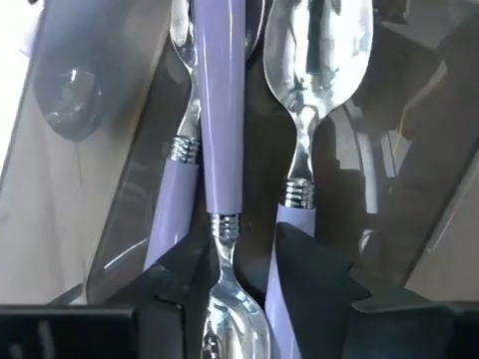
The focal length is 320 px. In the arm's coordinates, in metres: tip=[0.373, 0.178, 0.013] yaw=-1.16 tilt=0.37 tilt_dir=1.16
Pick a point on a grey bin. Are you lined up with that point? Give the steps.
Grey bin: at (111, 229)
Spot straight below the gripper: (252, 229)
Error right in the picture ≈ -0.063 m
Error up in the picture ≈ -0.004 m
Picture right, in the arm's axes = (cos(yaw), sin(yaw)) = (cos(-1.16), sin(-1.16)) = (0.399, -0.917)
Picture up, in the arm's axes = (-sin(yaw), cos(yaw)) = (0.917, 0.399)
Move = error right × picture right + error up × picture up = -0.063 × (0.399, -0.917) + (-0.004) × (0.917, 0.399) = (-0.029, 0.056) m
New position = tip + move = (0.373, 0.178) + (-0.029, 0.056) = (0.344, 0.234) m
Length of the move = √((-0.029)² + 0.056²) = 0.063 m
Lined up (within 0.02 m)? 0.063 ≥ 0.02, so no
